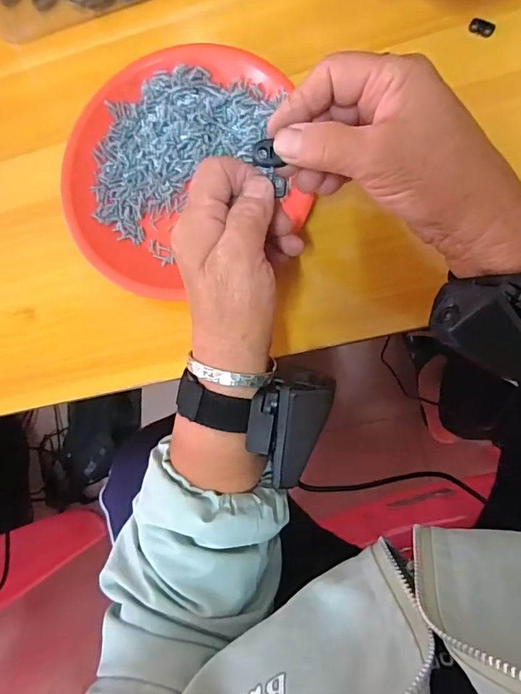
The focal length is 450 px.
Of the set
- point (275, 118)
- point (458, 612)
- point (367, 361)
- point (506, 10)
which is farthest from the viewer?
point (367, 361)

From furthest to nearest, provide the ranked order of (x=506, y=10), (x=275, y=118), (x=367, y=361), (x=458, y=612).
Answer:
(x=367, y=361) > (x=506, y=10) > (x=275, y=118) > (x=458, y=612)

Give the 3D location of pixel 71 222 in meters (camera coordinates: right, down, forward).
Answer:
(-0.146, -0.096, 0.350)

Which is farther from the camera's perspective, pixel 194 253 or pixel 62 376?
pixel 62 376

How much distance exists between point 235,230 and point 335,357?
1.969 feet

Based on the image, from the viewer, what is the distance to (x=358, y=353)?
0.80 m

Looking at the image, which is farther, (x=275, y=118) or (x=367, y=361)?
(x=367, y=361)

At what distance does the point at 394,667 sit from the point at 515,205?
21.7 cm

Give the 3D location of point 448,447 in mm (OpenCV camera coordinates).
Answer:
(309, 165, 746)

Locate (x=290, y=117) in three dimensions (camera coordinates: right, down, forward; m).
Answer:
(0.016, -0.121, 0.238)

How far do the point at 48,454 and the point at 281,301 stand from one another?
74.2cm

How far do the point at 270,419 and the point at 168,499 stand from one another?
0.08 m

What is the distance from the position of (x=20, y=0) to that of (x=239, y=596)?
1.699ft

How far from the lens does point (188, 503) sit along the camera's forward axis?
262 mm

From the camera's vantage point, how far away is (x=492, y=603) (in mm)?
206

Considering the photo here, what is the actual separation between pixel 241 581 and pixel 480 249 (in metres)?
0.23

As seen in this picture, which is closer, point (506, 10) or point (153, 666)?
point (153, 666)

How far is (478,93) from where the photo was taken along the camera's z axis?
1.107 feet

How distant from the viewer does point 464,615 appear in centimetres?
20.2

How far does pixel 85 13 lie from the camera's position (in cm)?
38.8

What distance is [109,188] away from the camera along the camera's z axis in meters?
0.36

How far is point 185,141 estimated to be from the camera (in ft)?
1.15

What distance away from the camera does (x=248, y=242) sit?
0.762 ft
